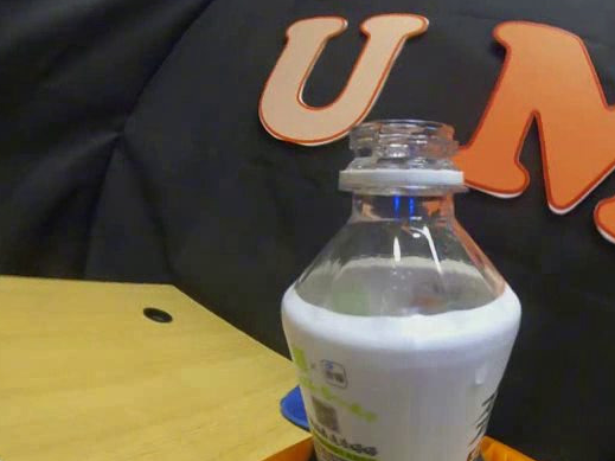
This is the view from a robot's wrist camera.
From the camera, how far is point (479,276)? 3.0 inches
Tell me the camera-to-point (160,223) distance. 28.0 inches
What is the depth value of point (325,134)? 22.1 inches
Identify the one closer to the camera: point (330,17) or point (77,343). point (77,343)
